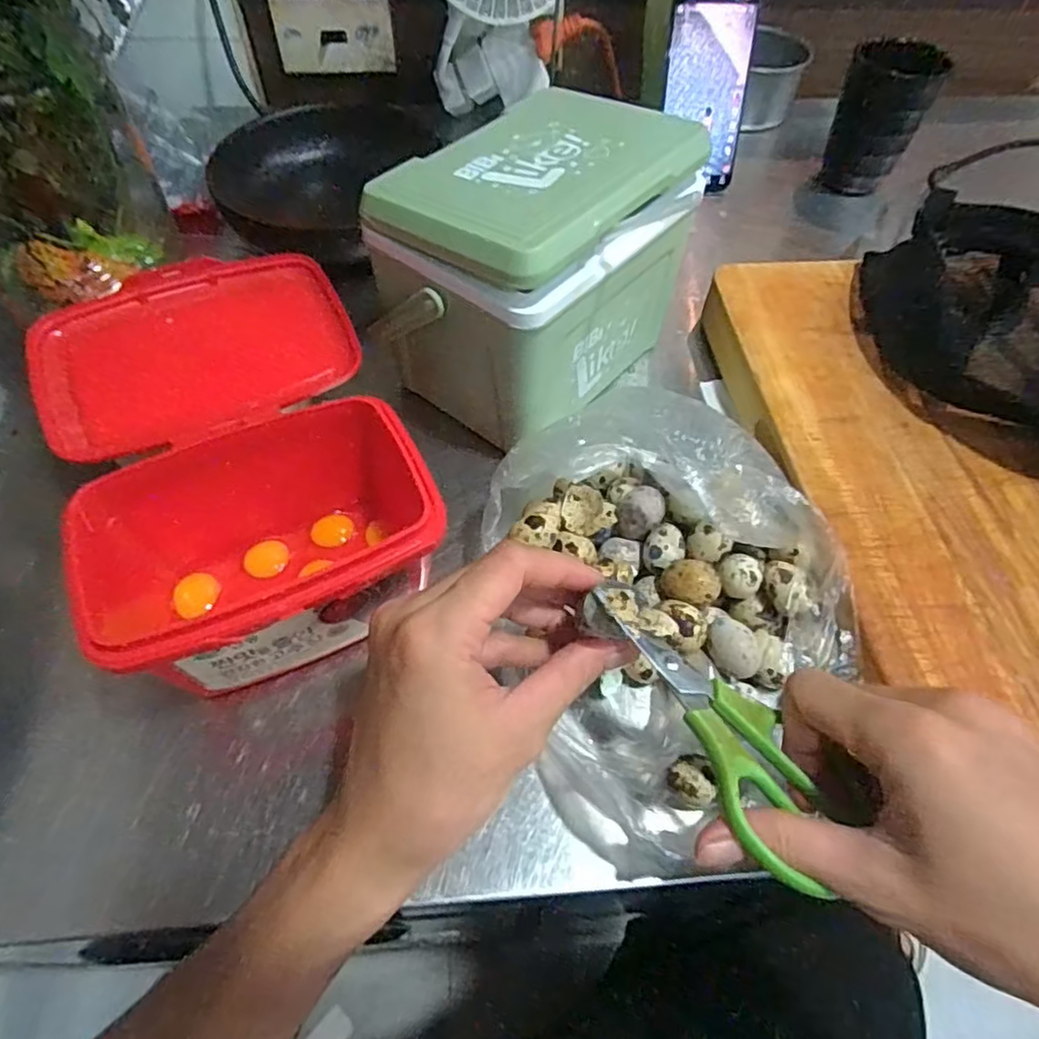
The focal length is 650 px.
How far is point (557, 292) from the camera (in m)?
0.35
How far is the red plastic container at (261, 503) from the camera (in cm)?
36.1
